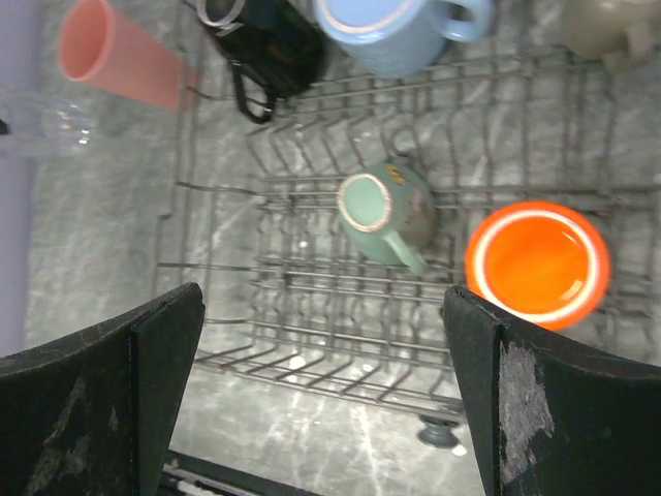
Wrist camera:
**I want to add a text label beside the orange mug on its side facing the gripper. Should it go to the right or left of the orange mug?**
left

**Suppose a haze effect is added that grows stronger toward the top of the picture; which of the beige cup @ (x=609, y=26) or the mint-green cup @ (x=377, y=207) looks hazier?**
the beige cup

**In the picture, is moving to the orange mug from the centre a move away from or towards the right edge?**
towards

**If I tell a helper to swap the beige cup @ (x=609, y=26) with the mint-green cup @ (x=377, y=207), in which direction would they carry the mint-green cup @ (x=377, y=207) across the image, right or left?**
right

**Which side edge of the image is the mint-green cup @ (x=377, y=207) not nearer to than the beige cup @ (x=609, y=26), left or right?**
right

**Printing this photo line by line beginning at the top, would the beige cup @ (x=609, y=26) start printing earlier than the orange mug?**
yes

